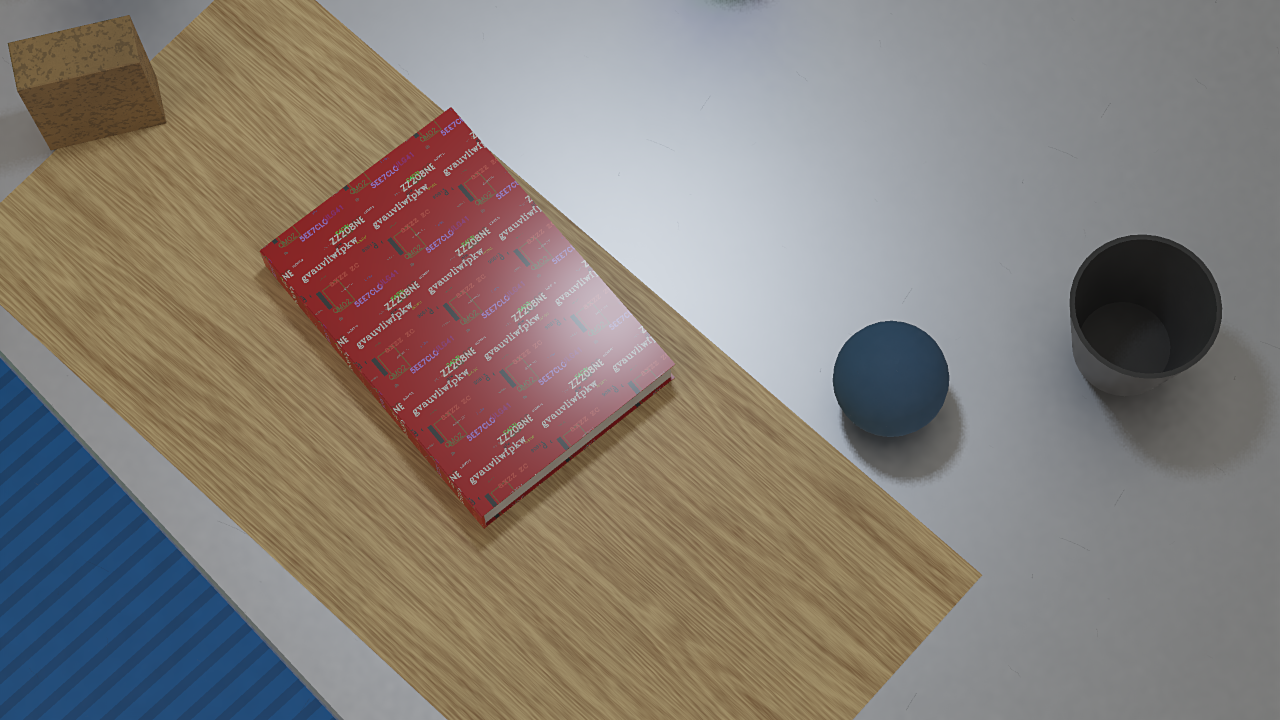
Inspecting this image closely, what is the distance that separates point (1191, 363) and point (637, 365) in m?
0.31

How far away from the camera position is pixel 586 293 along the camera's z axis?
5.076 feet

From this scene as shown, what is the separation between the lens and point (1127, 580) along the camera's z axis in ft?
4.99

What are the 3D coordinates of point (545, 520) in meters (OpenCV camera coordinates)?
(-0.055, 0.093, 1.533)

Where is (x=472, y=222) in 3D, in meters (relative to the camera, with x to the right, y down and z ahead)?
(-0.099, -0.081, 1.561)

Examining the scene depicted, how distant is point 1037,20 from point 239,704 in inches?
40.03

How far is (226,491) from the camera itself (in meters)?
1.54

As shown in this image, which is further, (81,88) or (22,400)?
(22,400)

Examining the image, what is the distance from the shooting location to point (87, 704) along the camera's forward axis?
228.6 centimetres

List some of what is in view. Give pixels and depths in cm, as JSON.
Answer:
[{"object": "ball", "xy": [891, 378], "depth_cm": 149.0}, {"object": "book", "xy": [468, 316], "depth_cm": 154.3}]

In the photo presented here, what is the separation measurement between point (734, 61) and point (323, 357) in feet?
1.01

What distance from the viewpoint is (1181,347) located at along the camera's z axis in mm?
1539

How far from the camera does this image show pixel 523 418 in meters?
1.52

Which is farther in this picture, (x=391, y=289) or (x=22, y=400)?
(x=22, y=400)

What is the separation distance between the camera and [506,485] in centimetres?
151.2

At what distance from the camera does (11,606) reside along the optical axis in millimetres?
2313

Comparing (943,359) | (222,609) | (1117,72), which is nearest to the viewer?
(943,359)

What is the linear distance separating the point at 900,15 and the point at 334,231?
373 millimetres
